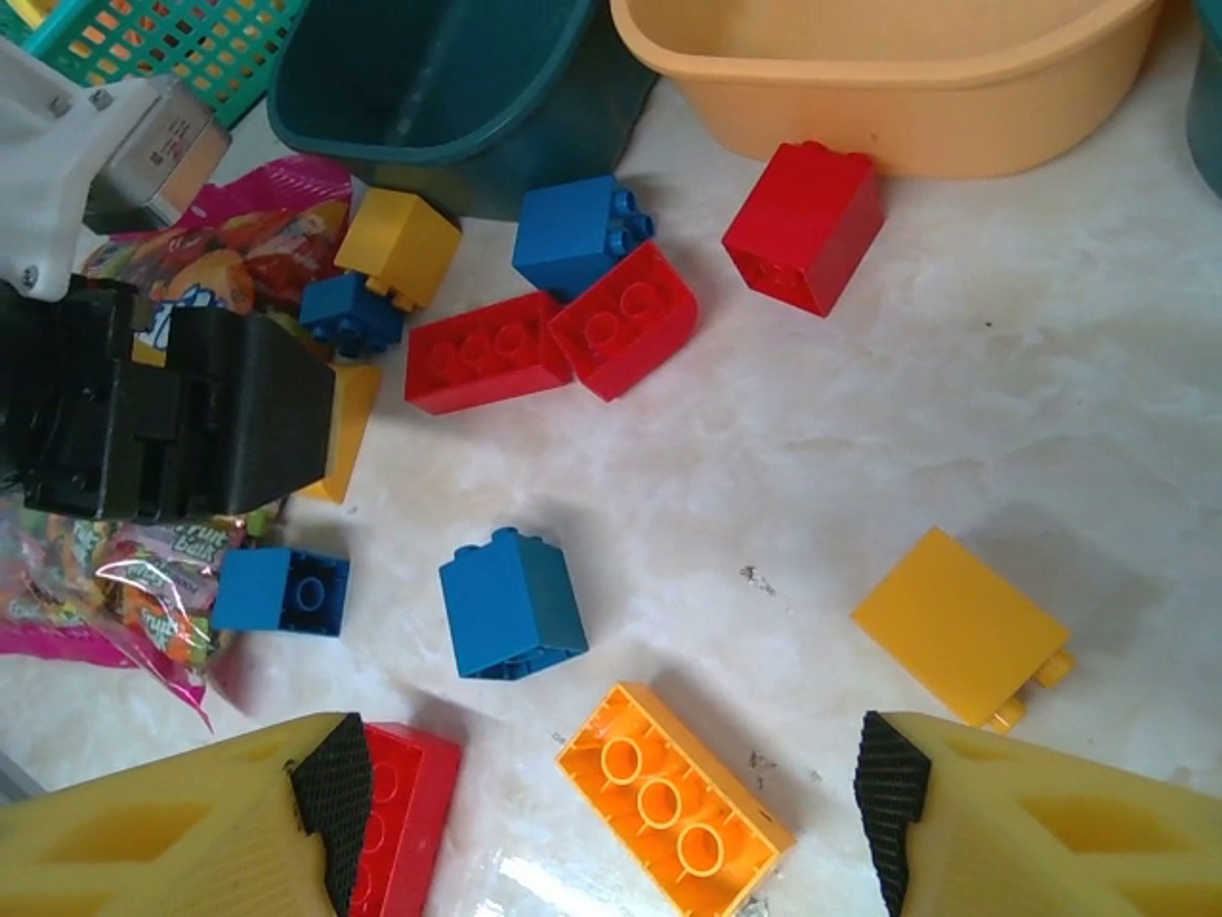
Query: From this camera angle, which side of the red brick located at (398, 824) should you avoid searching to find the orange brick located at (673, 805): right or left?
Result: left
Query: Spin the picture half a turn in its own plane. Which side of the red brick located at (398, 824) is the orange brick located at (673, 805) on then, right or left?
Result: left
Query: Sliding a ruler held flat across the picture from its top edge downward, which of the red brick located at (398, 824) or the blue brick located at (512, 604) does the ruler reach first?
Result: the blue brick
